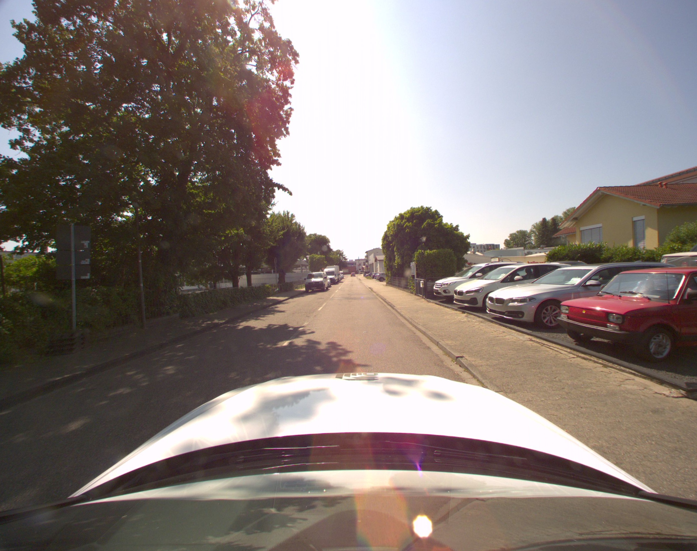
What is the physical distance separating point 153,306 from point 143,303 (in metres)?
1.60

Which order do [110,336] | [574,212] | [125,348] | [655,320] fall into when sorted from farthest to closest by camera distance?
[574,212] → [110,336] → [125,348] → [655,320]

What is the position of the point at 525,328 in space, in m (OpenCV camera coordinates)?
(3.90, 1.23, 5.92)

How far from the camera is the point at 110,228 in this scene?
8.11 meters

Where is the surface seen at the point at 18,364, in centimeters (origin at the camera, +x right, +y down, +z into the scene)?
(-675, 179, 526)

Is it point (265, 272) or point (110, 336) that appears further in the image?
point (265, 272)

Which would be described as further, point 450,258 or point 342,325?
point 450,258

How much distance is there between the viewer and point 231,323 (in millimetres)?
9859

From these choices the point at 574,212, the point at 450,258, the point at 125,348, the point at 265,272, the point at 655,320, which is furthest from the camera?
the point at 265,272

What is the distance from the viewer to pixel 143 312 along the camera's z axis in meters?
8.55

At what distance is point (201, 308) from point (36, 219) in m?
6.61

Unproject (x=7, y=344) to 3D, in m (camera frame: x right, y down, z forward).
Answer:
(-7.05, 1.42, 5.31)

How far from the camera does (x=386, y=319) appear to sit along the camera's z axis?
8.97m

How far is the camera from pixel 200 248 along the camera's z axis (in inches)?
374

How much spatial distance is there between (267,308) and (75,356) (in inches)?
346

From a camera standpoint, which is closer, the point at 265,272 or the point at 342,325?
the point at 342,325

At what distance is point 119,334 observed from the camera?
25.6ft

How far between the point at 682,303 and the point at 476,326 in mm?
3576

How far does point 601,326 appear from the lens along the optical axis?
4125mm

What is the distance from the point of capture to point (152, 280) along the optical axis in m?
9.57

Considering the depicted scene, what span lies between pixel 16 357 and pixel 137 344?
1911 mm

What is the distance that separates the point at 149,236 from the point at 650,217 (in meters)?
27.8

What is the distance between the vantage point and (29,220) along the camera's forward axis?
6.63 metres
